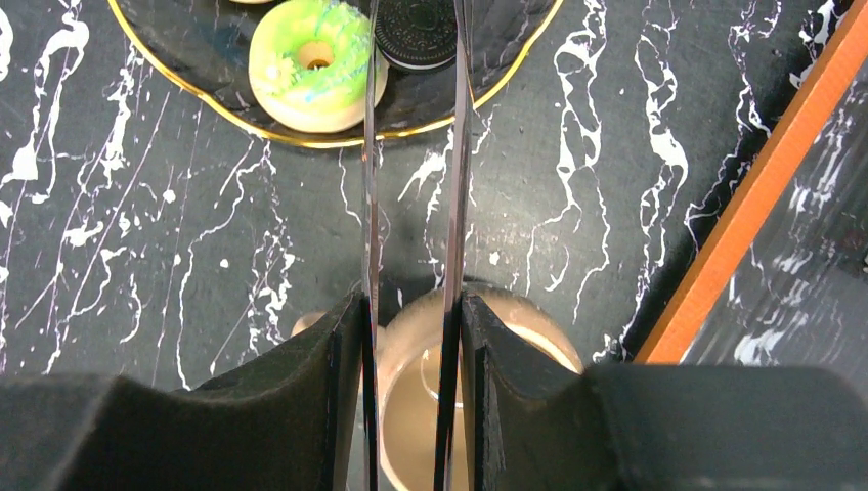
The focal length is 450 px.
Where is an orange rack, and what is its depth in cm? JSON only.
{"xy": [747, 194], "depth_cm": 23.9}
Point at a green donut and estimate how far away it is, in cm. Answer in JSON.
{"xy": [312, 63], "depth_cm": 21.7}
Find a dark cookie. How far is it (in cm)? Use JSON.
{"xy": [415, 36], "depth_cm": 18.1}
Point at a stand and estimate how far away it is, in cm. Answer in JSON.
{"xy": [194, 41], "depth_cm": 23.2}
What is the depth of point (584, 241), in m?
0.261
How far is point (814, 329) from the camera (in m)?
0.268
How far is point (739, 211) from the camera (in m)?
0.239
